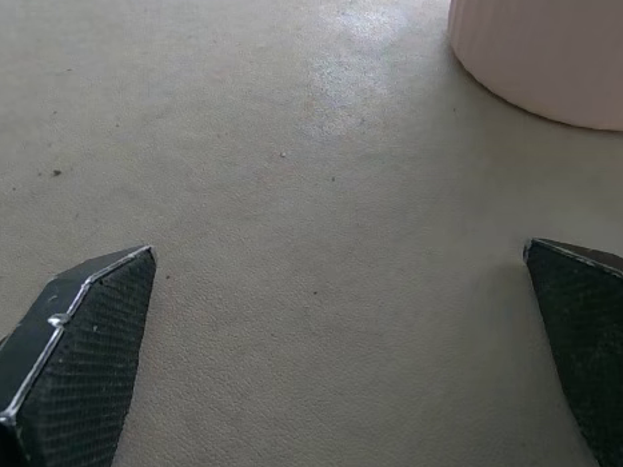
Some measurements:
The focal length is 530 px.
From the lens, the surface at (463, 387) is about 4 in away.
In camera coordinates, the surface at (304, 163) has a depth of 5 in.
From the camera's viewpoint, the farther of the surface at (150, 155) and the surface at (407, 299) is the surface at (150, 155).
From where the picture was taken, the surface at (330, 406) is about 4 in away.
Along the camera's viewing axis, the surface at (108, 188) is 5 in out.
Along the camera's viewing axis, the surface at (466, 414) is 3 in out.
